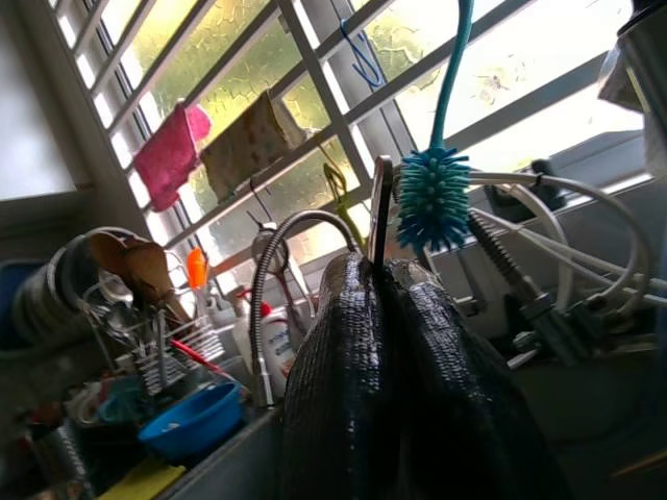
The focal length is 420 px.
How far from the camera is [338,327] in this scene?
0.065 m

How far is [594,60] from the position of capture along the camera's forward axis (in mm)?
422

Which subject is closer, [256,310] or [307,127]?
[256,310]

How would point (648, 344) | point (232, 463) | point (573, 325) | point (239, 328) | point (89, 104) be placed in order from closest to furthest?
point (573, 325), point (648, 344), point (232, 463), point (239, 328), point (89, 104)

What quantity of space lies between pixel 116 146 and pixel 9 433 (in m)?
0.746

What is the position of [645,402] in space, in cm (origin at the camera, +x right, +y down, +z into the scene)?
(29.2, 14.8, 38.2)

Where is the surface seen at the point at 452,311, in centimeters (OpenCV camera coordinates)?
(2.1, 1.2, 7.1)

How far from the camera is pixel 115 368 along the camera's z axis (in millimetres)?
872

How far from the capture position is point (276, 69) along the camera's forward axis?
2.399 ft

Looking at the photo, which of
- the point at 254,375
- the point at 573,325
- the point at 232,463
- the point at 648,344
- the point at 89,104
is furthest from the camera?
the point at 89,104

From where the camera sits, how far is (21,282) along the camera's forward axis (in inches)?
39.77

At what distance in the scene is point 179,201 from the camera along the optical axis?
3.059ft

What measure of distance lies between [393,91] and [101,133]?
78.4cm

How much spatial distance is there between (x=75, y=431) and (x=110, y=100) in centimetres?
75.7

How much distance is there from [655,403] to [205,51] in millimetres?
904

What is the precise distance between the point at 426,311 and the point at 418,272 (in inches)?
0.65

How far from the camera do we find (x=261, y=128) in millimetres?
698

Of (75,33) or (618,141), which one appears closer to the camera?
(618,141)

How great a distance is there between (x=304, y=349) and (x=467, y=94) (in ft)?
1.889

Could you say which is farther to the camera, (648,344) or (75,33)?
(75,33)

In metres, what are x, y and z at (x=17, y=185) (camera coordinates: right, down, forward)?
(-0.725, -0.135, 0.942)

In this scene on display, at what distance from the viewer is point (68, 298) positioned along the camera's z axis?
0.820m

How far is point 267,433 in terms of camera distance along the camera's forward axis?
0.647 metres
